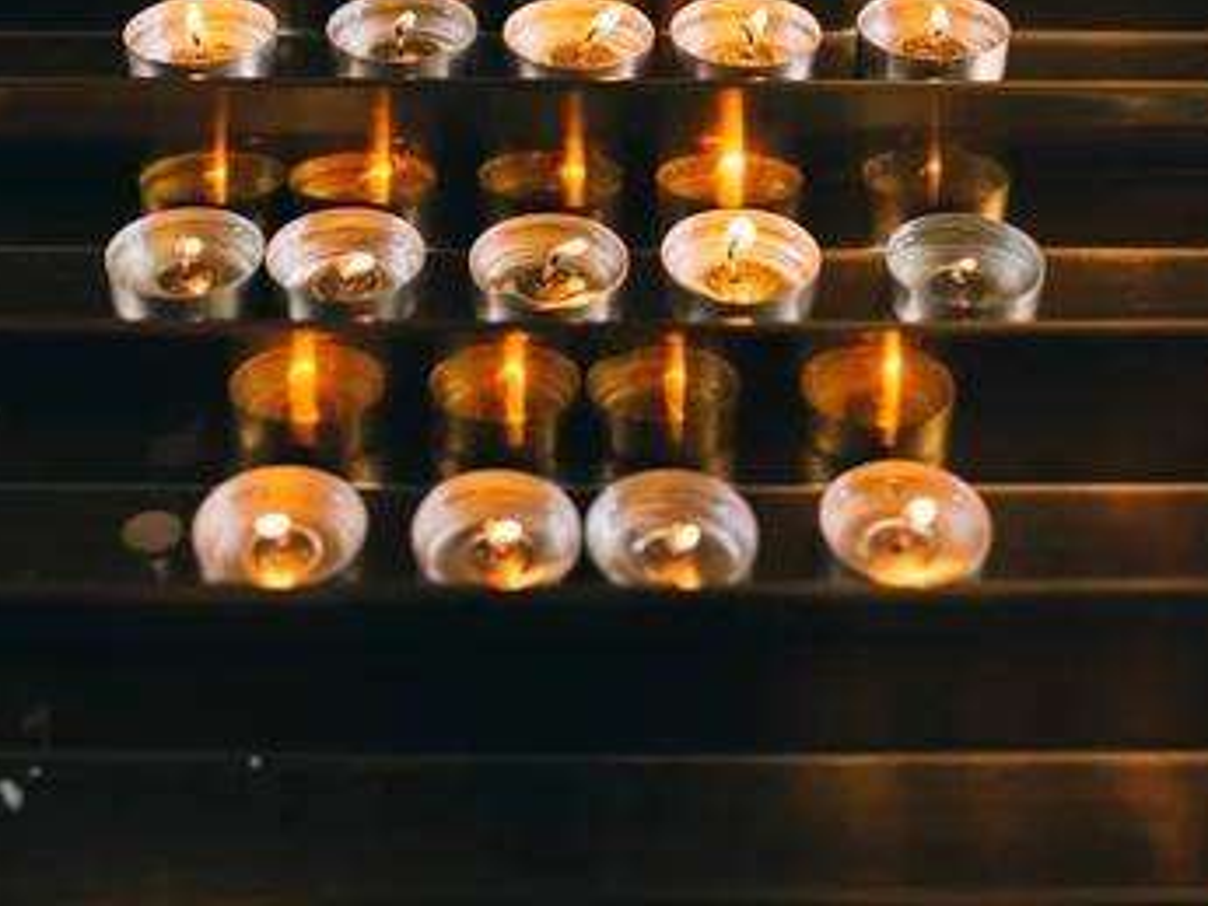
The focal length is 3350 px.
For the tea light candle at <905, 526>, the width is 3.9 cm.
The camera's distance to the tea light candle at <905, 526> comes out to 76.4 cm.
